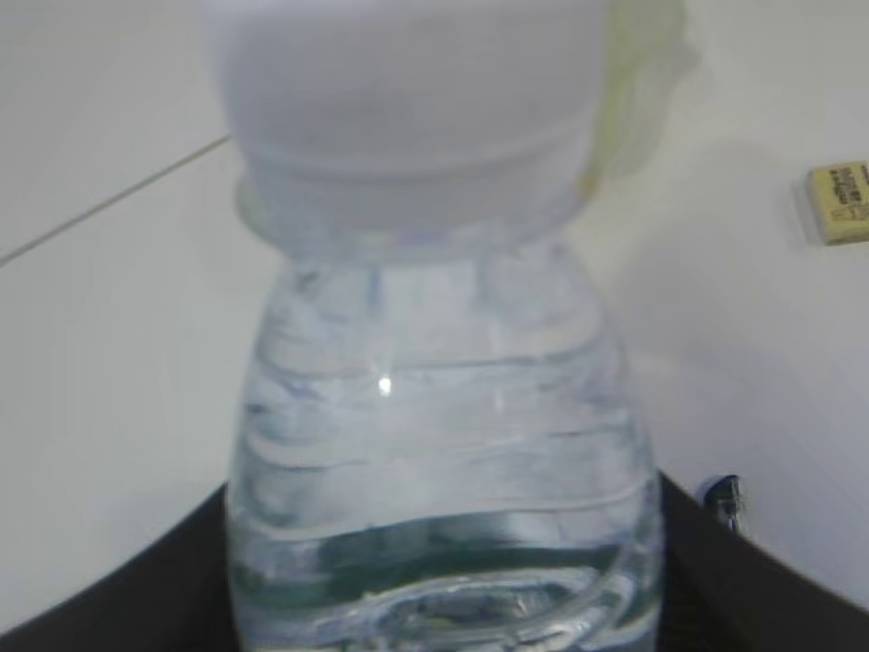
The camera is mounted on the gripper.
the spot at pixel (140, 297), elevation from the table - 0 centimetres
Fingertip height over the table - 15 centimetres
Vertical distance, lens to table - 27 centimetres
